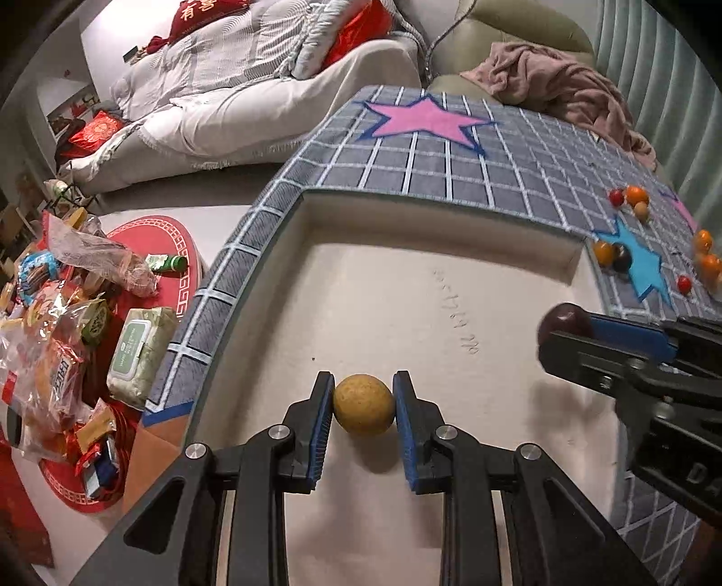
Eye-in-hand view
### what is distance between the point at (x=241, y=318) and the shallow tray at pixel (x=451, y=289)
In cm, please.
12.2 centimetres

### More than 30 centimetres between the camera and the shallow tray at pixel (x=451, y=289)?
no

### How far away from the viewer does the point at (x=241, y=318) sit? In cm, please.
12.8 centimetres

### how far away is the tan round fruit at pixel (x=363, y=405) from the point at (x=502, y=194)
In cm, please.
22.9 centimetres

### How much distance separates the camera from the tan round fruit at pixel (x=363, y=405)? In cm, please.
10.1 centimetres

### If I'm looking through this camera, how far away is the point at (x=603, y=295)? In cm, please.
13.0 centimetres

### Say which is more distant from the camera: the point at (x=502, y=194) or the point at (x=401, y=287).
the point at (x=502, y=194)

